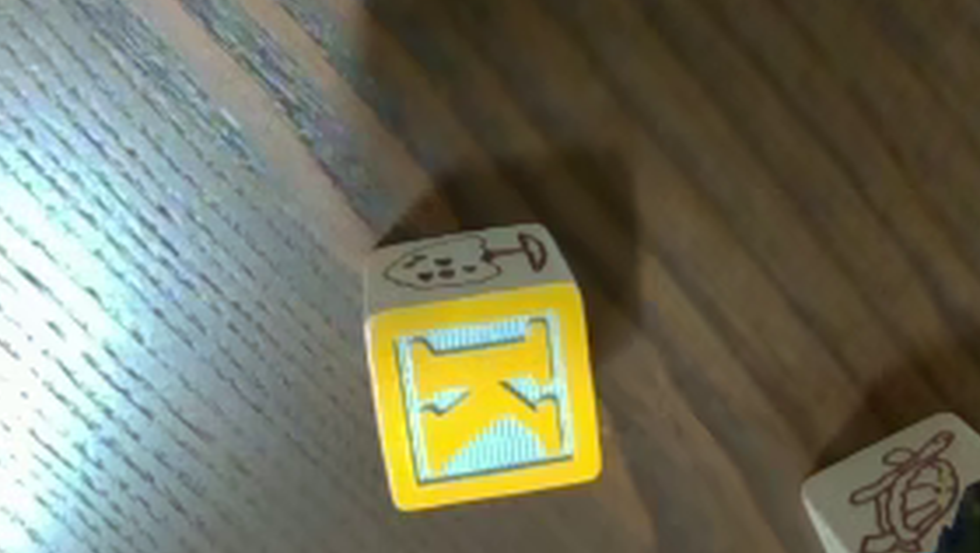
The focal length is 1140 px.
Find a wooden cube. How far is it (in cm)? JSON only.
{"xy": [477, 334], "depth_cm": 15.4}
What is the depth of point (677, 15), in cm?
17.7
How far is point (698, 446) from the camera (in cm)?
19.3
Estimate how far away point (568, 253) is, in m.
0.184
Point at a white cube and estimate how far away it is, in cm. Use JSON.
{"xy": [880, 498], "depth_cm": 18.3}
